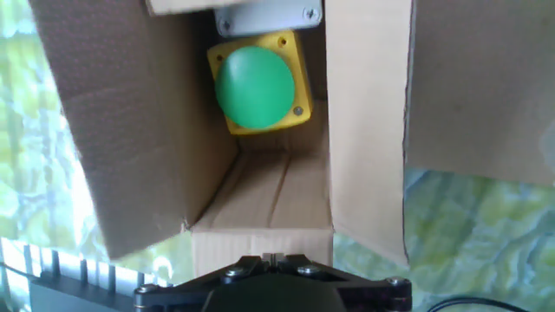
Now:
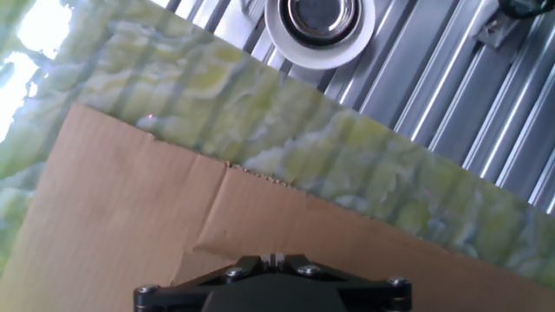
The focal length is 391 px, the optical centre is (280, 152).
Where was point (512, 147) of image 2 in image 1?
out of view
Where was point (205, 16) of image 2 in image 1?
out of view
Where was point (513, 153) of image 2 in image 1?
out of view
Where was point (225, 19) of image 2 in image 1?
out of view
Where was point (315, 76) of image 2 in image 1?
out of view
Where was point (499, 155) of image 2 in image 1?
out of view
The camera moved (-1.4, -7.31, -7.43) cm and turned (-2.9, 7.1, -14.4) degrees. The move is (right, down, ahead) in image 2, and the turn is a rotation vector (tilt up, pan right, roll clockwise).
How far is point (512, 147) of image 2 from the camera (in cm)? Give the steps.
Same point in image 1: out of view, so can't triangulate
Depth by eye ≈ 40.8 cm
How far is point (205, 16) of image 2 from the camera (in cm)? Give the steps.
Same point in image 1: out of view, so can't triangulate
Depth by eye ≈ 38.8 cm
